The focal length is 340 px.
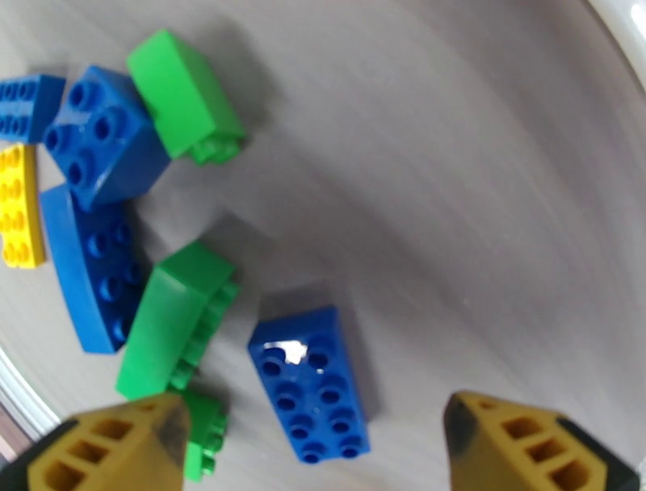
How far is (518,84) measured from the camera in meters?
0.10

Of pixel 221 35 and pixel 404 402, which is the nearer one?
pixel 221 35

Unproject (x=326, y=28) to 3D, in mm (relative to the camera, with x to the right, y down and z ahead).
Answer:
(2, -76, 99)

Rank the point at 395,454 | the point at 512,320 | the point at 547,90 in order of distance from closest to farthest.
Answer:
the point at 547,90, the point at 512,320, the point at 395,454

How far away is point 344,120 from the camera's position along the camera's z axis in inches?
4.22

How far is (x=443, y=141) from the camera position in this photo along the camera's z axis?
10.7 centimetres

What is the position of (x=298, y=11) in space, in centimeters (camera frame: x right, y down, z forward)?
(-0.8, -8.4, 9.7)

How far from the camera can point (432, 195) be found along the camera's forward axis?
11.2 centimetres

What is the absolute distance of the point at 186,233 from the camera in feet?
0.39

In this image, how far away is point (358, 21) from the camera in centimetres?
9.7

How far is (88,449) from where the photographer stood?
55 millimetres

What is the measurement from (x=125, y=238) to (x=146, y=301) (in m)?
0.04

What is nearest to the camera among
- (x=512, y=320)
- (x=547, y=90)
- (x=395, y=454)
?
(x=547, y=90)

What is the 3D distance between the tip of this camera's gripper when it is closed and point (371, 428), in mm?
64

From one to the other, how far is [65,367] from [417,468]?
21.0cm

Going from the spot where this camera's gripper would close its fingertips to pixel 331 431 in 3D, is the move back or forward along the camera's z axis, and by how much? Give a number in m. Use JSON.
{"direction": "forward", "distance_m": 0.022}

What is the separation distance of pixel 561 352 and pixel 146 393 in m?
0.18

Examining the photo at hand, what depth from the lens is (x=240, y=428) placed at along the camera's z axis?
0.14 metres

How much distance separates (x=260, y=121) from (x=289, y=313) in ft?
0.23

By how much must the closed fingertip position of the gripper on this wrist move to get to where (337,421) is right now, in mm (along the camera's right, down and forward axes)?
(5, 16, 25)

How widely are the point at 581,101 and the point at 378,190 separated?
0.10 metres

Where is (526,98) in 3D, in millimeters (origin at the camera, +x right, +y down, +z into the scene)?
(79, -57, 99)

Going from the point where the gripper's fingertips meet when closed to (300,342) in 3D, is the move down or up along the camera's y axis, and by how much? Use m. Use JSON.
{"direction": "up", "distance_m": 0.019}

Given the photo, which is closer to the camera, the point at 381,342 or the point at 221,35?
the point at 221,35

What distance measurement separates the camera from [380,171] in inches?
4.36

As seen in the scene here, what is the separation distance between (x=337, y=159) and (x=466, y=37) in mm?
69

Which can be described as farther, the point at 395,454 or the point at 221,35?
the point at 395,454
